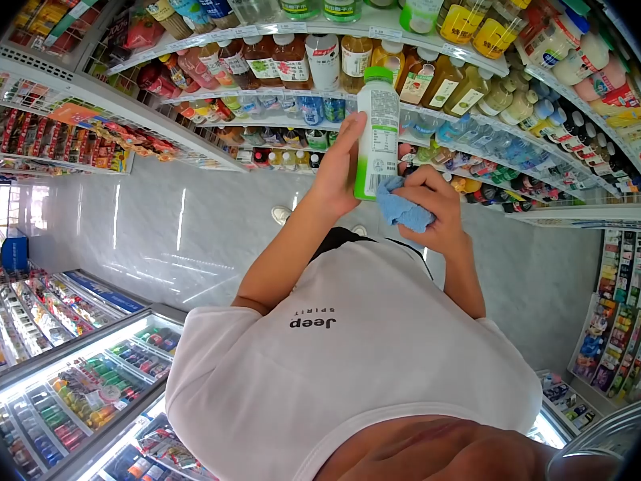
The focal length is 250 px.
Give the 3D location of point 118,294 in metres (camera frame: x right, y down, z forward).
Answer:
(-1.732, 0.462, 1.543)

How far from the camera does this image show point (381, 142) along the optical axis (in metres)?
0.282

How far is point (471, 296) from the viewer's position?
1.191 ft

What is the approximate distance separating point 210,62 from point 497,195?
143.6 cm

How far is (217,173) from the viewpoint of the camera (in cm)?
151.4

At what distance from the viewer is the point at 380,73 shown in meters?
0.269

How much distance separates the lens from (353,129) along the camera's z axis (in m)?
0.283

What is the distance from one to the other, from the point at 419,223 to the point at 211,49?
0.575 meters

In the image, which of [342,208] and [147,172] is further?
[147,172]

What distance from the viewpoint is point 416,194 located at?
0.261 meters

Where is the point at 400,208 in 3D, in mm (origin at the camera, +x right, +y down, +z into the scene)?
(87, -35, 257)

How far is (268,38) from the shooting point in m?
0.362

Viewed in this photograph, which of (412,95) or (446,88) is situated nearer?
(446,88)

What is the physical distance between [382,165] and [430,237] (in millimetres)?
107

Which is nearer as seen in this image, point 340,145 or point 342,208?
point 340,145

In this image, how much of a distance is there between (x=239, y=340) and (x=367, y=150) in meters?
0.273

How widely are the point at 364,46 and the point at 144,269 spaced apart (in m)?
2.193

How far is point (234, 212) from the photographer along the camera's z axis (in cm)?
156.1

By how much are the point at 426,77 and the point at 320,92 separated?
262mm

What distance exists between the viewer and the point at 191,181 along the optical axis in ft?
5.174

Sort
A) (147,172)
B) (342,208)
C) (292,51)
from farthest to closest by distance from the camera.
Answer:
(147,172) → (292,51) → (342,208)

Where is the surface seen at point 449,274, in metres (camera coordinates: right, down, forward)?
(0.213, 0.056, 0.365)

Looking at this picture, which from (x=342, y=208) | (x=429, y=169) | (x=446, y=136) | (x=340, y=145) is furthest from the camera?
(x=446, y=136)
